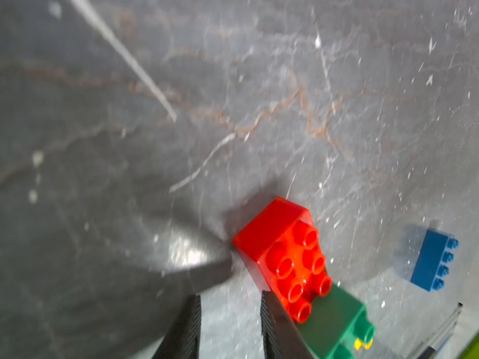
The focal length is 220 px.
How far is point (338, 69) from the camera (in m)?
0.113
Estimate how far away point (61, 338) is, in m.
0.071
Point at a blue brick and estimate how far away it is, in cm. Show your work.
Location: (435, 254)
Opposite edges: (424, 289), (444, 234)
Size in pixels = sqrt((444 - 424)**2 + (289 - 234)**2) = 59 px
Actual size ~ 6.4 cm
Depth = focal length * actual size / size in pixels = 220 * 6.4 / 59 = 23.9 cm
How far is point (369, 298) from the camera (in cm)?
20.6
